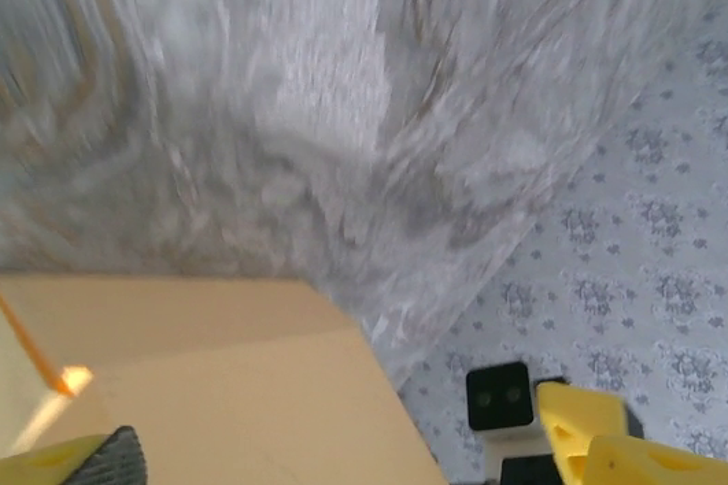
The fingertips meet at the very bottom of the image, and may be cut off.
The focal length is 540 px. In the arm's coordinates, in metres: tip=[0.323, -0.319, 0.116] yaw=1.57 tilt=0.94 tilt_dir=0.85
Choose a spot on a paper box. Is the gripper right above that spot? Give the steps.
Paper box: at (295, 478)
Spot straight below the gripper: (62, 166)
Gap right in the picture: about -0.005 m (measured parallel to the ground, though from here the point appears right of the landing spot)
Gap up in the picture: about -0.073 m
Picture right, in the arm's axes = (cos(yaw), sin(yaw)) = (cos(1.57), sin(1.57)) = (0.001, 1.000)
Picture up, in the arm's axes = (-sin(yaw), cos(yaw)) = (-1.000, 0.001)
Move = gap right * picture right + gap up * picture up = -0.005 * (0.001, 1.000) + (-0.073) * (-1.000, 0.001) = (0.073, -0.005) m
Goal = tip + move = (0.323, -0.319) + (0.073, -0.005) = (0.396, -0.324) m
Length of the move = sqrt(0.073^2 + (-0.005)^2) = 0.073 m
Lined up (within 0.02 m)? 0.073 >= 0.02, so no
